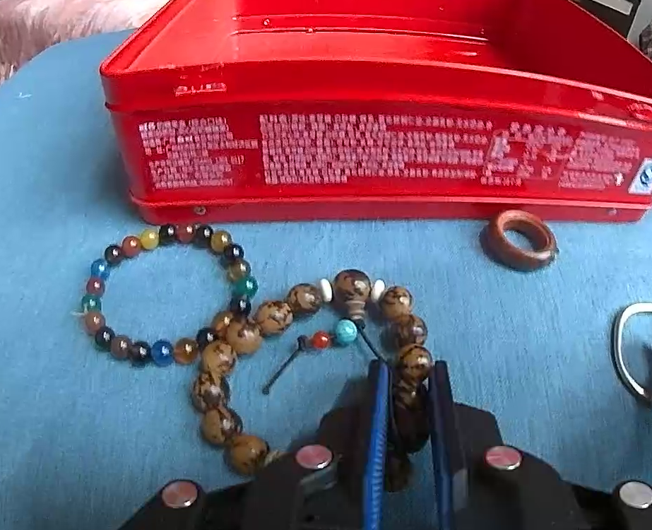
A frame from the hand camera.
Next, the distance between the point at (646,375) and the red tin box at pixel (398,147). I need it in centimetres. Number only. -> 12.2
